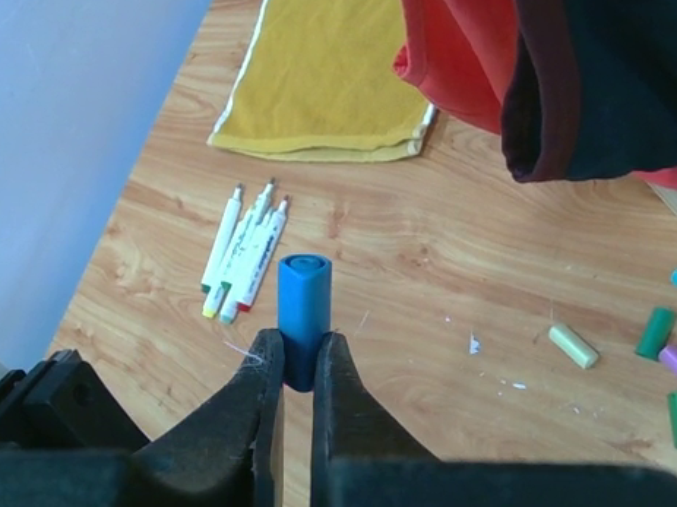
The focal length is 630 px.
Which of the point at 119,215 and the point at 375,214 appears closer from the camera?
the point at 375,214

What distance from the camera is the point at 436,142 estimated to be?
505 mm

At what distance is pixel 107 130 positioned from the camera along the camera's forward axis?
72.9cm

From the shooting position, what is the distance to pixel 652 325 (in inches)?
14.27

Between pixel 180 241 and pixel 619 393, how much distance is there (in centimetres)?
43.6

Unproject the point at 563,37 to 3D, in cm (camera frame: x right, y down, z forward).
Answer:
(7.4, -7.1, 21.0)

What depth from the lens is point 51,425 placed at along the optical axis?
0.618ft

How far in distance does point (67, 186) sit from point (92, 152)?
4.8 centimetres

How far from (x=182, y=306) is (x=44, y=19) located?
33.7cm

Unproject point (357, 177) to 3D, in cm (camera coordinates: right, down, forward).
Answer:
(1.6, -6.4, 53.8)

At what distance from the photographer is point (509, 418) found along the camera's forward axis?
398 mm

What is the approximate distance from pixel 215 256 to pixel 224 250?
0.033 feet

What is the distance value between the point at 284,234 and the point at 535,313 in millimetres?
239

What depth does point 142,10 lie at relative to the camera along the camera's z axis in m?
0.729

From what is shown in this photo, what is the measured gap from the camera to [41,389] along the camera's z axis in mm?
191

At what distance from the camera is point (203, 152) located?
0.668 m

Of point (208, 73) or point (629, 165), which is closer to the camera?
point (629, 165)

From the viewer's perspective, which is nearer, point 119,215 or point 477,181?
point 477,181

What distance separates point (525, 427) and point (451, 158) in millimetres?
211

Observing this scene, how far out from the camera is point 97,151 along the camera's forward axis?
72.4cm

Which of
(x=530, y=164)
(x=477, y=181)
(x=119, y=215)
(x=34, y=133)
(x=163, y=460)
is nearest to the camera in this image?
(x=163, y=460)

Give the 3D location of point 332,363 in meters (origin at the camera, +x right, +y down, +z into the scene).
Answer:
(-0.001, 0.021, 0.121)

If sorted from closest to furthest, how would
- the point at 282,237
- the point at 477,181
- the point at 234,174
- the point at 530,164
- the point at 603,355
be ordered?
the point at 530,164 → the point at 603,355 → the point at 477,181 → the point at 282,237 → the point at 234,174
